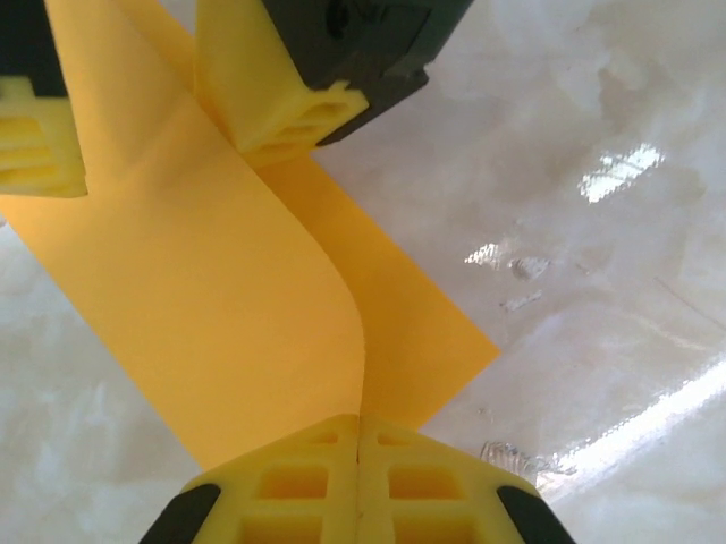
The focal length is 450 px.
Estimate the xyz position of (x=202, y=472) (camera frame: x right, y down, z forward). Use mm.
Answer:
(-51, 65, 146)

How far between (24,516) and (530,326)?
187 mm

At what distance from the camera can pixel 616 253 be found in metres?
0.124

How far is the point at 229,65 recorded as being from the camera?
8.1 centimetres

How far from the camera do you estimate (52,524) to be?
0.157 m

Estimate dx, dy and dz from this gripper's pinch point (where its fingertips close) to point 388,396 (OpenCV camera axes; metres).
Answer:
(0.009, 0.002, 0.039)

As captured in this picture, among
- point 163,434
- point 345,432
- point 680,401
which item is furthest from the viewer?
point 163,434

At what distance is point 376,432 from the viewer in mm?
82

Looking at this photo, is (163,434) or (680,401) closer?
(680,401)

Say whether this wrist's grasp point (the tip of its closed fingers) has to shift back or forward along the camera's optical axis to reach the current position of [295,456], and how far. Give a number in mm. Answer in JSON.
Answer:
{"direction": "back", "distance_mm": 22}

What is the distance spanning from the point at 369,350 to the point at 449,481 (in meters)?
0.067

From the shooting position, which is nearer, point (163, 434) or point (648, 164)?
point (648, 164)

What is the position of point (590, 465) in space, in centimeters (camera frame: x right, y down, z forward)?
(6.5, 5.3, 12.3)

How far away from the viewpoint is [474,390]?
0.427ft

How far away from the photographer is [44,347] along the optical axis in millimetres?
160

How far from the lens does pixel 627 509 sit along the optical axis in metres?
0.121

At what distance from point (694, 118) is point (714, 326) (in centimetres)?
5.8

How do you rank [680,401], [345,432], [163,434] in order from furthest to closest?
[163,434]
[680,401]
[345,432]

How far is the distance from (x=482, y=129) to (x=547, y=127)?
0.018m

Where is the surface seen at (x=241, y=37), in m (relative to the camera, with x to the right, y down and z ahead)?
(-0.019, -0.040, 0.075)

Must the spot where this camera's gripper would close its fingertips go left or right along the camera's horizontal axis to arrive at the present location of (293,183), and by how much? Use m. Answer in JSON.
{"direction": "left", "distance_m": 0.021}

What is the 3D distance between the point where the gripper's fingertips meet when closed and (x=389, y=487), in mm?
28

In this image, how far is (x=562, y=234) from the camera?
128 millimetres

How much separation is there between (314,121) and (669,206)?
0.101m

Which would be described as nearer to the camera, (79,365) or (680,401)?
(680,401)

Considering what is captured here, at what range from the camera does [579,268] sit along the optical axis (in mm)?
126
